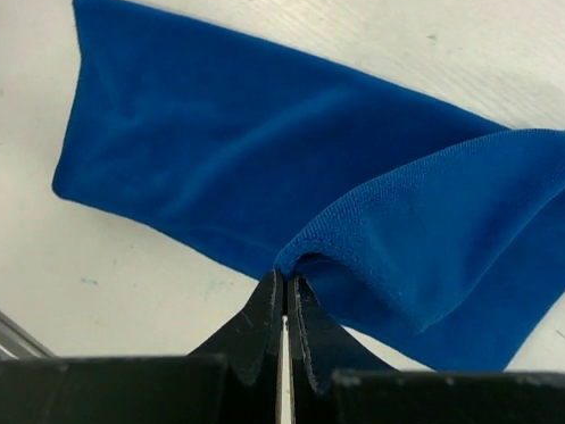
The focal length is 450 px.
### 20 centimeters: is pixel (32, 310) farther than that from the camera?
Yep

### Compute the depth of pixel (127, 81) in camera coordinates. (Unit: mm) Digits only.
321

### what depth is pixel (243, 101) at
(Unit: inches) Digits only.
11.9

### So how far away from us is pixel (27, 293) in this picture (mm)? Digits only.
383

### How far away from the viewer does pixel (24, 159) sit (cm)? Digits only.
35.9

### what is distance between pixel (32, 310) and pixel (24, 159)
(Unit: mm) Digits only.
131

